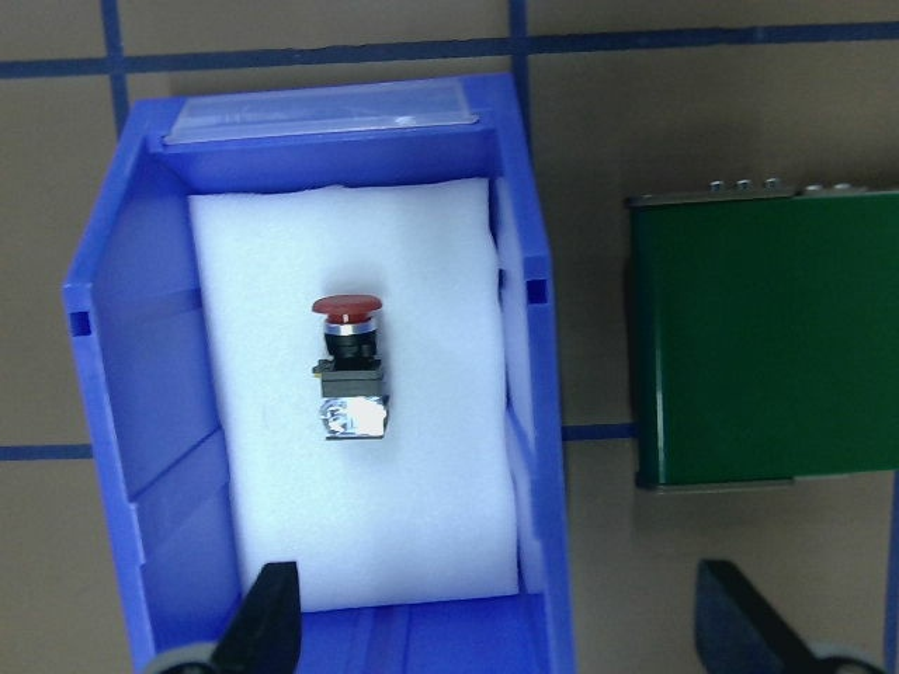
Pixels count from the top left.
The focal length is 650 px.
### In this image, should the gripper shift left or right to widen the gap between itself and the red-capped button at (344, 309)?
right

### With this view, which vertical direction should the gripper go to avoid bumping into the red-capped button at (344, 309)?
down

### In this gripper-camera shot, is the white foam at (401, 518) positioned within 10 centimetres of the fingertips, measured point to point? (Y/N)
N

